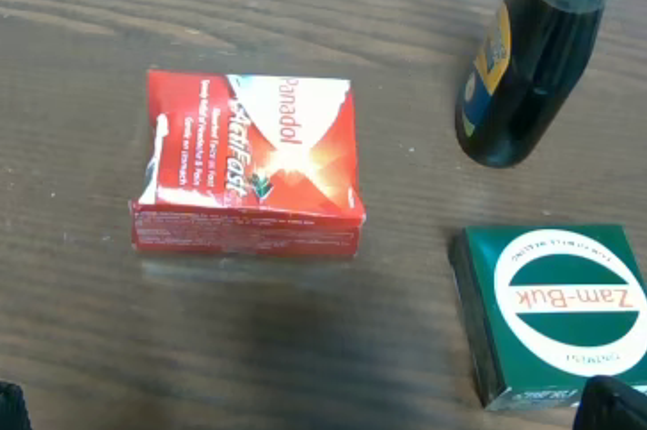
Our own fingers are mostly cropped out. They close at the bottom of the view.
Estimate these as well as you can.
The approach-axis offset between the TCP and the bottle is 153 millimeters.
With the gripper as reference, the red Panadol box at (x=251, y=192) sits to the left.
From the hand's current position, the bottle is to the right.
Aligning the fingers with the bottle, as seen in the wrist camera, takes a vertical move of 25 millimeters up.
